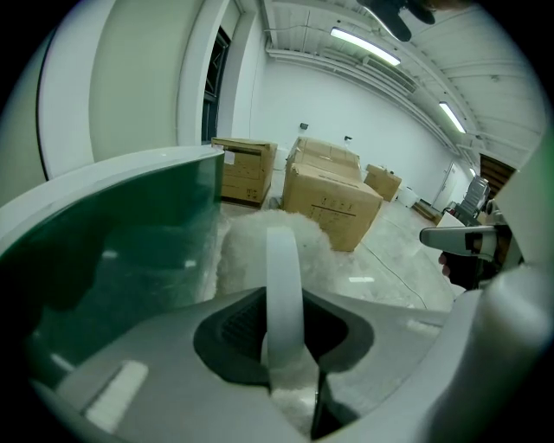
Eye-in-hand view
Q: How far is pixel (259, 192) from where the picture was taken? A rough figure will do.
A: about 40 in
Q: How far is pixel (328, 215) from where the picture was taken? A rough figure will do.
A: about 27 in
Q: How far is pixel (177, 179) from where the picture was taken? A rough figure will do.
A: about 6 in
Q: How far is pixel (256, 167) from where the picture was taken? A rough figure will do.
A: about 35 in
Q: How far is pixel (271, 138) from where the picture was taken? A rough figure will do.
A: about 99 in
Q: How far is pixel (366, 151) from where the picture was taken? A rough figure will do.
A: about 99 in
